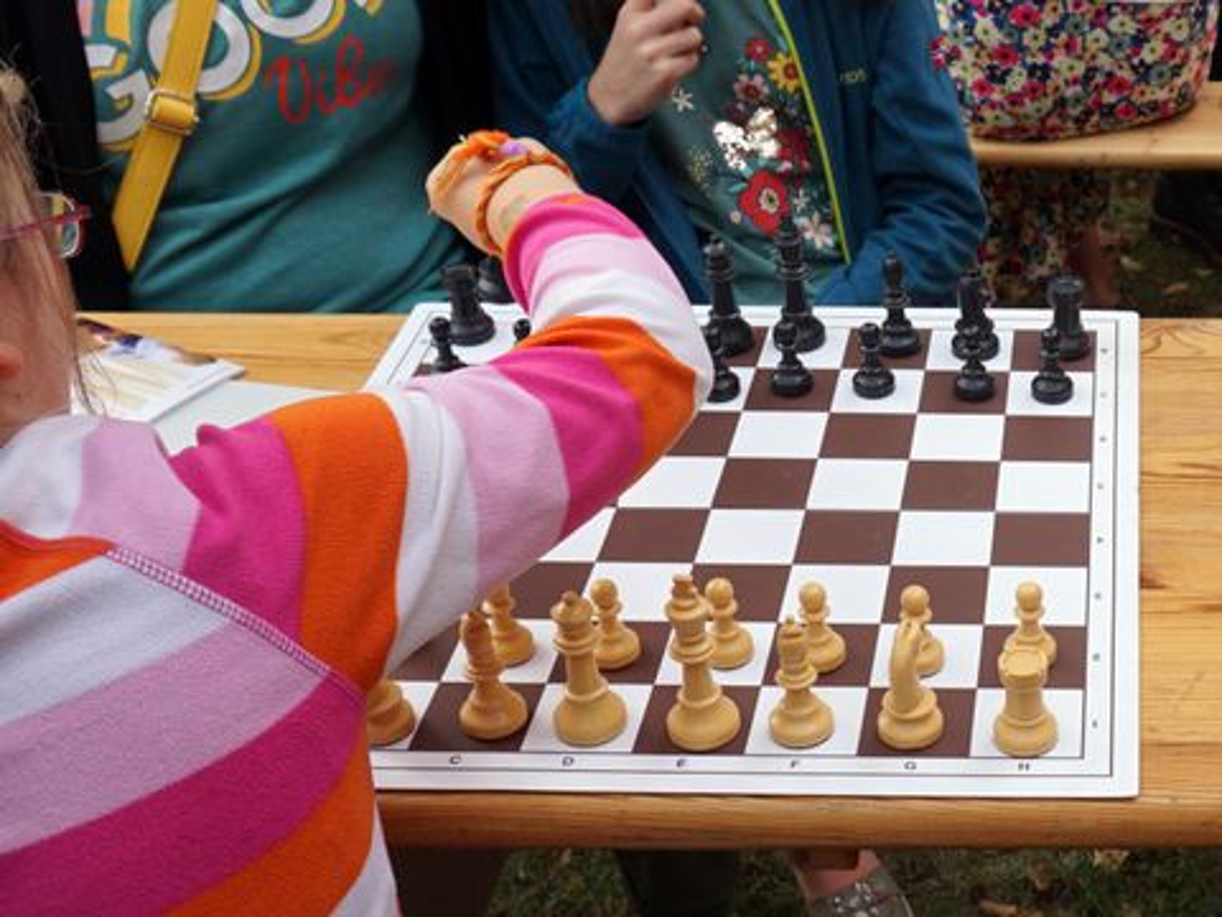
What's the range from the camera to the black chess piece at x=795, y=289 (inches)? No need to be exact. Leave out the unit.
72

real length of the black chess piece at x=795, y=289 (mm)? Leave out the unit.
91

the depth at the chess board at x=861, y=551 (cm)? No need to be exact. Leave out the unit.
157

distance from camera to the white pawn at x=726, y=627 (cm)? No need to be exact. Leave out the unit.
149

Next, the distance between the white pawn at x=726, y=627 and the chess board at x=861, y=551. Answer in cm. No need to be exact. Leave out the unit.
12

